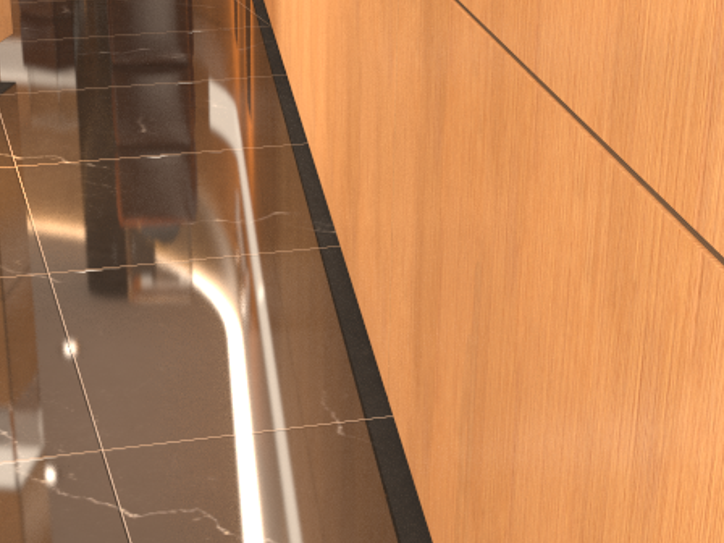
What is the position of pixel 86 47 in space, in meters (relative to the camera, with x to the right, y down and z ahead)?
(-1.20, -0.97, 6.19)

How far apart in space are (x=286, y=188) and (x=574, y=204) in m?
2.96

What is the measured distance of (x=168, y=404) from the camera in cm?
289

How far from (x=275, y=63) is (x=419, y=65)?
3716 millimetres

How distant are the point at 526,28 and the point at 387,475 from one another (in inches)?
50.0

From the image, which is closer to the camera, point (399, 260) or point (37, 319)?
point (399, 260)

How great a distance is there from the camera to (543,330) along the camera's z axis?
58.6 inches

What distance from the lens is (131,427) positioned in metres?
2.79

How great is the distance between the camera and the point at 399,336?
2.52 metres

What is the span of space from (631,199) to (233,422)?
174 cm

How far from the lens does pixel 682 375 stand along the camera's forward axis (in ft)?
3.52

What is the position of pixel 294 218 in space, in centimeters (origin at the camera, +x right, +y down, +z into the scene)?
(-19, -15, 402)

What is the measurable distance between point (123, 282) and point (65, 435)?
2.76ft

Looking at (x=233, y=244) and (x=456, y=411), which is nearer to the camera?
(x=456, y=411)

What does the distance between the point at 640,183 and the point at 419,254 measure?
3.65 ft

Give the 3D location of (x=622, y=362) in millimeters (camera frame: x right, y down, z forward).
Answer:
(216, 77, 1219)

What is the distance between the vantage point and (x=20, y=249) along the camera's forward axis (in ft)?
12.3

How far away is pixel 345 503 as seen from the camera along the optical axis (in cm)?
253

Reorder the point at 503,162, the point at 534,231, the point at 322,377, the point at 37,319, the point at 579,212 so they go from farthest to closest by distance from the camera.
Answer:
the point at 37,319 > the point at 322,377 > the point at 503,162 > the point at 534,231 > the point at 579,212

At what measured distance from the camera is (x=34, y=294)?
136 inches

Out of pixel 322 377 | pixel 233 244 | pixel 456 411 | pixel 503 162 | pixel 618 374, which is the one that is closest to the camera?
pixel 618 374

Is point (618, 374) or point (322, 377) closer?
point (618, 374)

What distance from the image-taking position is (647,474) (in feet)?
3.80
